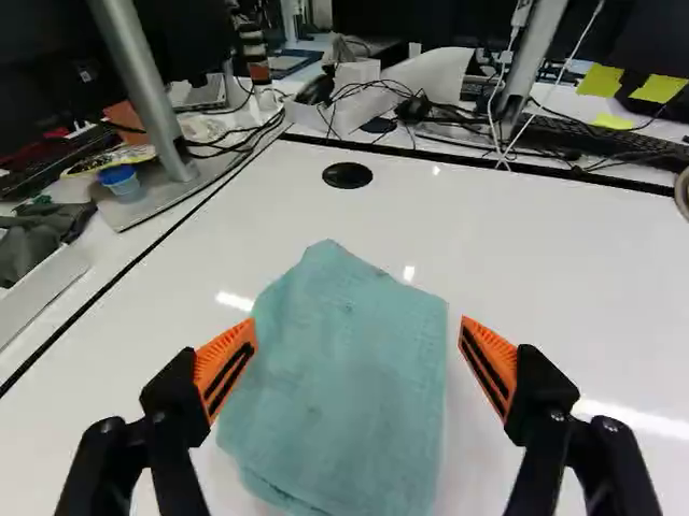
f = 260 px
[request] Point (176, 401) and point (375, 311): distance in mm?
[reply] approx 154mm
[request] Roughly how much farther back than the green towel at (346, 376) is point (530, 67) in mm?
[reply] Around 203mm, I think.
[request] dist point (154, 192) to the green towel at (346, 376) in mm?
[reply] About 483mm apart.
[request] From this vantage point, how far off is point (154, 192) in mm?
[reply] 450mm from the camera.
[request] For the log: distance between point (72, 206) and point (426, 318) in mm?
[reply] About 572mm apart.
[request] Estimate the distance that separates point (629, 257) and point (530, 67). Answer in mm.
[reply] Estimated: 321mm.
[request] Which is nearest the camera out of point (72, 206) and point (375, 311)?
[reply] The nearer one is point (375, 311).
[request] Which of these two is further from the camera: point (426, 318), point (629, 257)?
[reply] Looks like point (629, 257).
